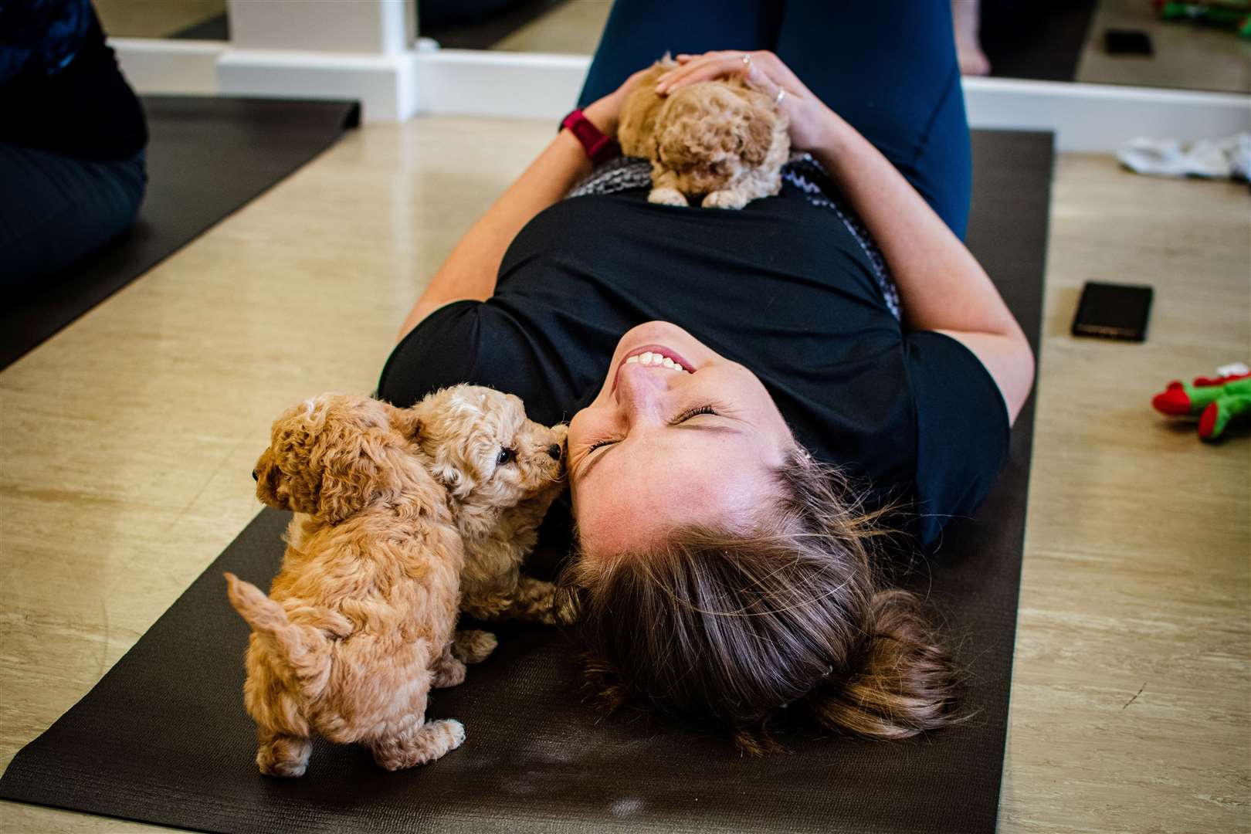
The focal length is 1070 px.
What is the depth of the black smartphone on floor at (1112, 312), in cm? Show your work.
Edge pixels: (1076, 307), (1150, 315)
True span: about 17.9 cm
Apparent span = sqrt((1150 - 1076)^2 + (315 - 307)^2) = 74 px
Depth = focal length * true span / apparent span = 1070 * 17.9 / 74 = 258.8 cm
